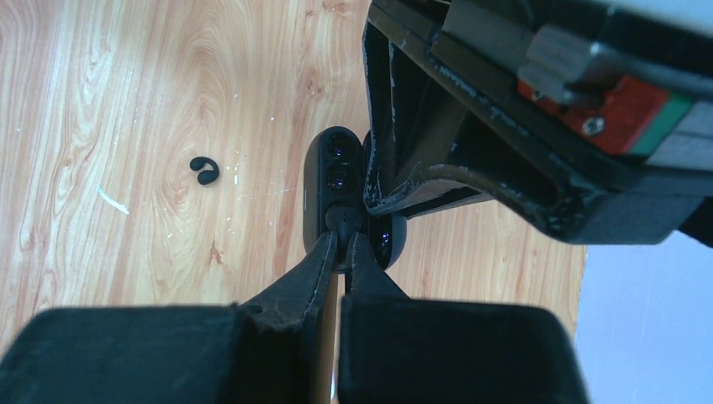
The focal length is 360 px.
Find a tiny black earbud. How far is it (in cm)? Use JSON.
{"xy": [208, 176], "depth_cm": 33.5}
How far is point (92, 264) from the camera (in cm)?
31.3
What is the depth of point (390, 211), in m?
0.148
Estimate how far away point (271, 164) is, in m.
0.363
